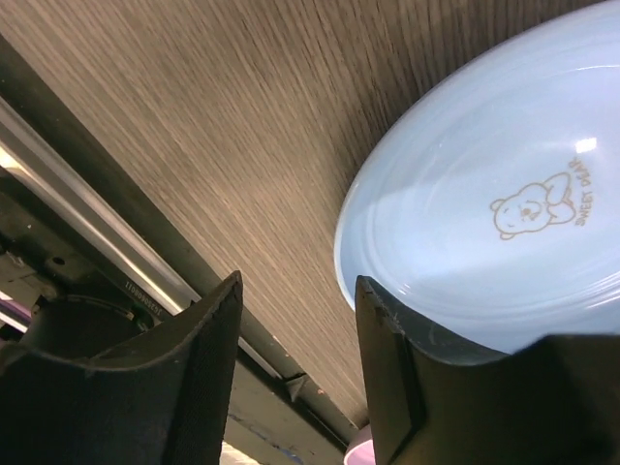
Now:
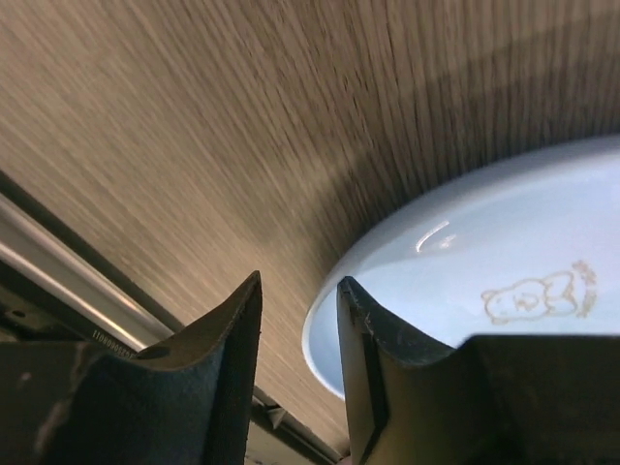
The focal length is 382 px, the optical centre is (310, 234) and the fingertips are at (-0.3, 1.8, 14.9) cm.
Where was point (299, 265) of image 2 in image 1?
[324, 186]
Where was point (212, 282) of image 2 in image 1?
[243, 214]
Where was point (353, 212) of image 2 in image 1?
[373, 121]
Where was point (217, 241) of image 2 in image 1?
[251, 165]
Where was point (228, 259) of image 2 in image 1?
[259, 184]
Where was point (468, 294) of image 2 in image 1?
[479, 208]
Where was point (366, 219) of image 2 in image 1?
[384, 125]
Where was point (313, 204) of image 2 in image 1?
[340, 117]
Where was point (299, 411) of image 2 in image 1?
[320, 373]
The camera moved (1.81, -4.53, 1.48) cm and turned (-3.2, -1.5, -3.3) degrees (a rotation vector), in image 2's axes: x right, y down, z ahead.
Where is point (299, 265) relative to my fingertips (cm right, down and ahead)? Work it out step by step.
Match in image 1: (324, 186)
Lens distortion: small
Corrected for the turn = (324, 186) rotated by (3.2, 1.5, 3.3) degrees = (338, 165)
Disparity in y = 165 - 265 = -100 px
Pixels from centre = 165 - 234 = -69 px
Depth = (focal length * move down - pixels from centre * move ahead) / disparity = (382 * (-4.53) - (-69) * 1.48) / (-100) = (-1730.46 - (-102.12)) / (-100) = -1628.34 / (-100) = 16.3 cm
Right of the camera = (x - centre x) * depth / focal length = (299 - 310) * 16.3 / 382 = -0.5 cm
Down from the camera = (y - centre y) * depth / focal length = (265 - 234) * 16.3 / 382 = 1.3 cm
From the fingertips = (right, down, depth) - fingertips = (-0.5, 1.3, 16.3) - (-0.3, 1.8, 14.9) = (-0.2, -0.5, 1.4) cm
Would closing now pinch that exact spot? maybe
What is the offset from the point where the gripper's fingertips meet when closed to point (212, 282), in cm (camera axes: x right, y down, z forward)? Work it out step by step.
Match in image 1: (243, 214)
Lens distortion: small
Corrected for the turn = (243, 214) rotated by (3.2, 1.5, 3.3) degrees = (255, 189)
Disparity in y = 189 - 282 = -93 px
Pixels from centre = 189 - 234 = -45 px
Depth = (focal length * move down - pixels from centre * move ahead) / disparity = (382 * (-4.53) - (-45) * 1.48) / (-93) = (-1730.46 - (-66.6)) / (-93) = -1663.86 / (-93) = 17.9 cm
Right of the camera = (x - centre x) * depth / focal length = (212 - 310) * 17.9 / 382 = -4.6 cm
Down from the camera = (y - centre y) * depth / focal length = (282 - 234) * 17.9 / 382 = 2.2 cm
From the fingertips = (right, down, depth) - fingertips = (-4.6, 2.2, 17.9) - (-0.3, 1.8, 14.9) = (-4.3, 0.4, 3.0) cm
Would closing now pinch that exact spot? no
